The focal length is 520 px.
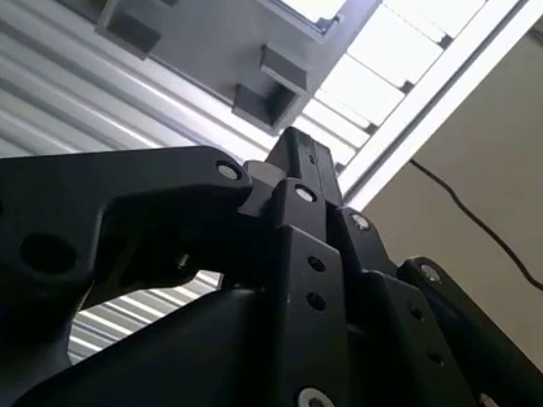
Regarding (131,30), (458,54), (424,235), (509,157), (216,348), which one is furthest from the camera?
(424,235)

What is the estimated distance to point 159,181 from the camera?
0.311 ft

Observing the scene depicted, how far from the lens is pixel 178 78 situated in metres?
0.360

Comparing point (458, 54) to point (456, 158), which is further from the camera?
point (456, 158)

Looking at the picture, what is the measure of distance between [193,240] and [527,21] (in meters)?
0.311

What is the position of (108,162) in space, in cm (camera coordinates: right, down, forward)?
(-2.9, -0.7, 9.3)

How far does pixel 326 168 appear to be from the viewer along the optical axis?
0.147 meters

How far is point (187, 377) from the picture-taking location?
0.069 m

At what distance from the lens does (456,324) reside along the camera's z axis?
105 millimetres

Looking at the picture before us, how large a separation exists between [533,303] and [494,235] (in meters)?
0.365

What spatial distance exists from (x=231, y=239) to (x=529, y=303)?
170.7 centimetres

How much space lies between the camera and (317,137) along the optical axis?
0.382 metres

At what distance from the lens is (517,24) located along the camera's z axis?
32.7cm

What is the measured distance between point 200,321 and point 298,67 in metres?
0.287

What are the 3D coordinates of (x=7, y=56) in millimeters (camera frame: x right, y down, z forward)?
(-183, -102, 353)

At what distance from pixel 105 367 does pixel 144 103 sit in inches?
12.92

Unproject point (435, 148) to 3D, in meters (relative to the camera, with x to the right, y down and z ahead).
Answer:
(0.419, -0.142, 1.304)

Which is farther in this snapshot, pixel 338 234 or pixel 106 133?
pixel 106 133

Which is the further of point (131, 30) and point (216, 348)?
point (131, 30)

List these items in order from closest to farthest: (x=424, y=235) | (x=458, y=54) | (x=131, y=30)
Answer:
(x=131, y=30)
(x=458, y=54)
(x=424, y=235)

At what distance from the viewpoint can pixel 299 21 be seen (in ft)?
1.036

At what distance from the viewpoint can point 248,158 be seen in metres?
0.394
